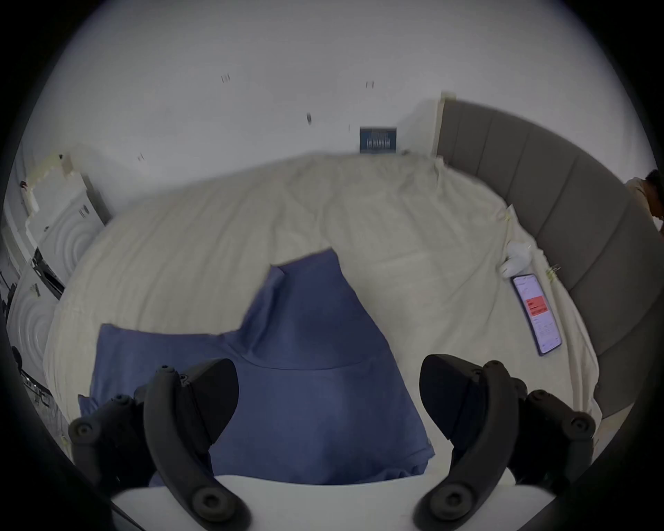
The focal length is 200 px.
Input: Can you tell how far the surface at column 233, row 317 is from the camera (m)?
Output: 0.277 metres.
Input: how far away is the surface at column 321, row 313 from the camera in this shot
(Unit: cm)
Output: 26.9 centimetres.
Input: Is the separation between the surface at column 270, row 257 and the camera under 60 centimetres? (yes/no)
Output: Yes.
